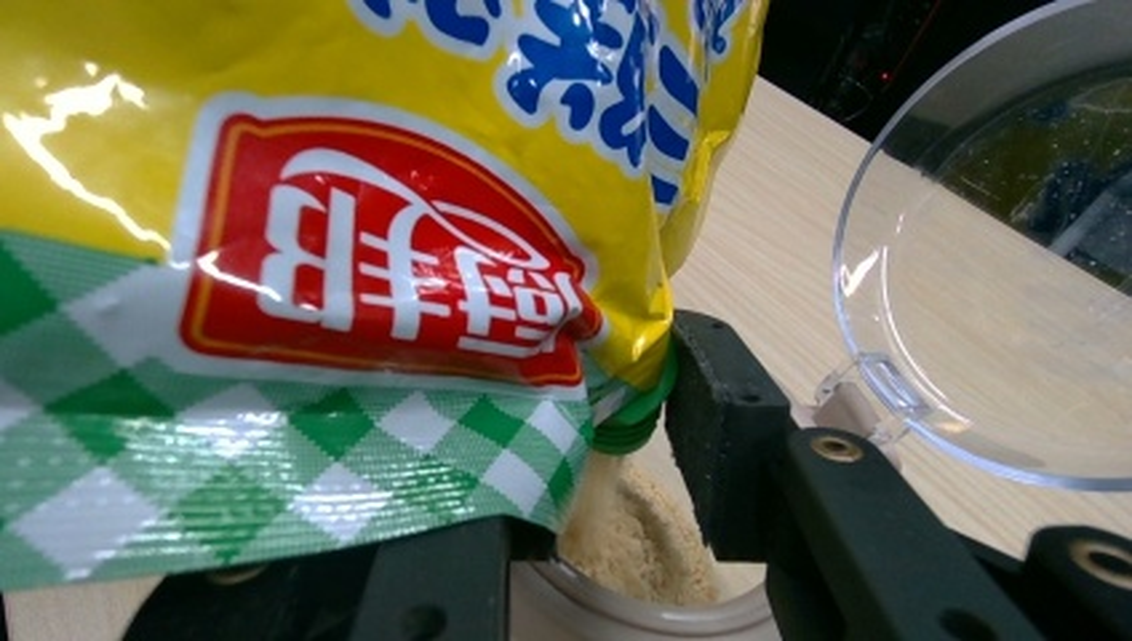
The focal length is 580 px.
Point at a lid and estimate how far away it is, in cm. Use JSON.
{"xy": [983, 247], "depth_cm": 11.7}
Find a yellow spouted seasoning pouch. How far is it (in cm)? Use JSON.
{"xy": [351, 201], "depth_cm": 5.8}
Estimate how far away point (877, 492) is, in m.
0.065
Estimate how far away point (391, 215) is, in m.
0.061
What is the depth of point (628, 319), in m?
0.082
